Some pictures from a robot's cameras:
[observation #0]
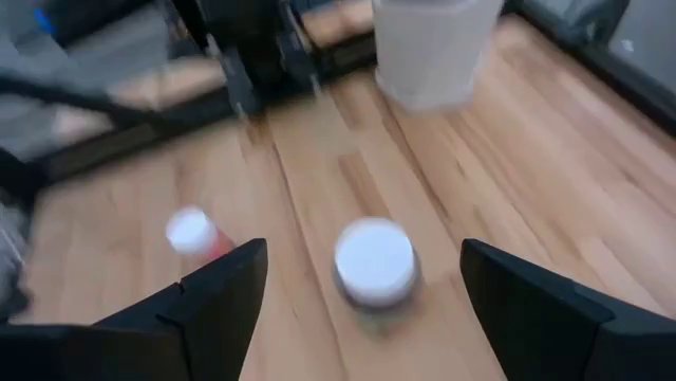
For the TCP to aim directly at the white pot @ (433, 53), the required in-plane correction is 9 centimeters to the right and 7 centimeters up.
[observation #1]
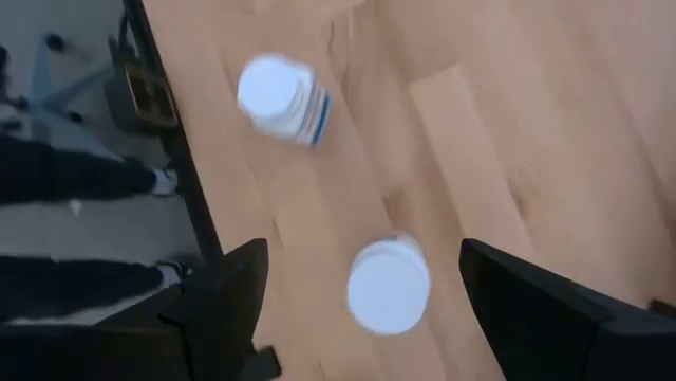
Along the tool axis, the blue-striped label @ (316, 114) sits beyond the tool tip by 17 centimeters.
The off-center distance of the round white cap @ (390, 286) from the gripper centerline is 2 centimeters to the right.
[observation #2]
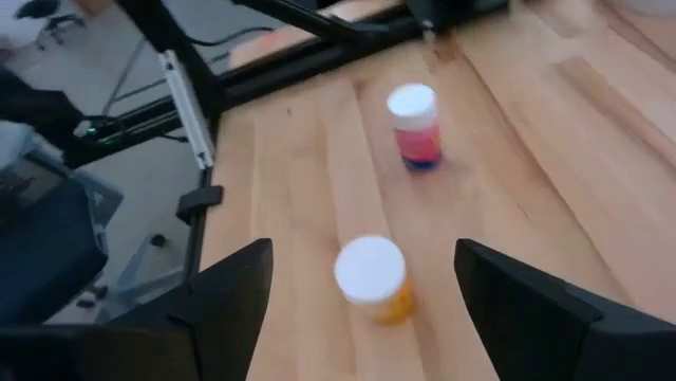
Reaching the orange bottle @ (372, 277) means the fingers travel 1 centimeter to the right, 7 centimeters down and 8 centimeters forward.
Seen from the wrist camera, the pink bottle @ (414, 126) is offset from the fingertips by 5 centimeters to the right.
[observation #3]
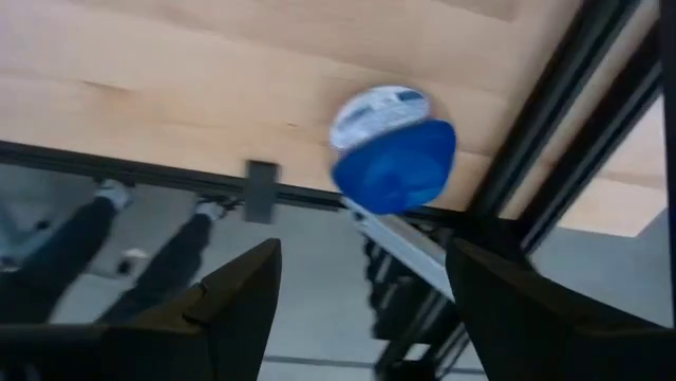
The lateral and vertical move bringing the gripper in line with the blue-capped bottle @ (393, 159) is 2 centimeters to the right and 1 centimeter up.
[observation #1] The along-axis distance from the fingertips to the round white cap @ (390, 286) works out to 6 centimeters.
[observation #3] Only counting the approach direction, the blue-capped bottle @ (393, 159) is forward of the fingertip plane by 7 centimeters.
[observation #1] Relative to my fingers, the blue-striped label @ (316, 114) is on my left.
